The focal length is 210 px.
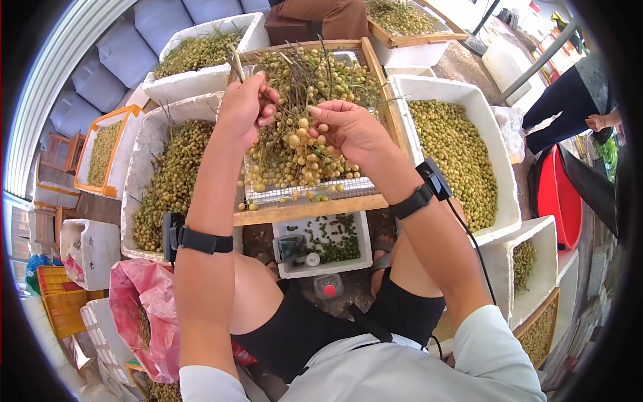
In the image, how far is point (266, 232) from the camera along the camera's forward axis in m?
0.77

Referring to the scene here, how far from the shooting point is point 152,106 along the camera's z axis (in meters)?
0.72

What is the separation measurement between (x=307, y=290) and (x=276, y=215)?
424 mm

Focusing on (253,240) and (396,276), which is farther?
(253,240)

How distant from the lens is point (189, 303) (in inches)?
7.27

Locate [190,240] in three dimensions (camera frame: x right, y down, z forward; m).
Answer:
(-0.146, 0.049, 0.201)

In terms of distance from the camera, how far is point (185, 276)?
191mm

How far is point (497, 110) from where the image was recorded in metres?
0.54

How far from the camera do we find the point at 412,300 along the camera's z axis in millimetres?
420

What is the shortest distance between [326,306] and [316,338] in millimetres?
368

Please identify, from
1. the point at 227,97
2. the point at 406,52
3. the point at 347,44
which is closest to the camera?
the point at 227,97

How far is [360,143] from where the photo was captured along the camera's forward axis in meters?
0.27

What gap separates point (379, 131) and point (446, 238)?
0.568ft

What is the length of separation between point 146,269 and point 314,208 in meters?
0.48

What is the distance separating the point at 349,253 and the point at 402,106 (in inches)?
20.84

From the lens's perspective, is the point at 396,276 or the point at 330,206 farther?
the point at 330,206

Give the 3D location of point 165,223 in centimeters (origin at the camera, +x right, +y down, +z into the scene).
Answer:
(-20.2, 3.3, 21.9)

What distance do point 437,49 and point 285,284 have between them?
1306 mm

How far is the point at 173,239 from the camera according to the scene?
0.21 meters

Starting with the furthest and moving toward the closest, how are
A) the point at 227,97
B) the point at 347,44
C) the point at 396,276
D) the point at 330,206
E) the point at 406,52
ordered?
the point at 406,52
the point at 347,44
the point at 330,206
the point at 396,276
the point at 227,97

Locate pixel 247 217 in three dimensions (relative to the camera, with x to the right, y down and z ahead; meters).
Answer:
(-0.158, 0.043, 0.445)

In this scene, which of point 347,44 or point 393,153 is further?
point 347,44

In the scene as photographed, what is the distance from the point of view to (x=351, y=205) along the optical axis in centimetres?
44.7
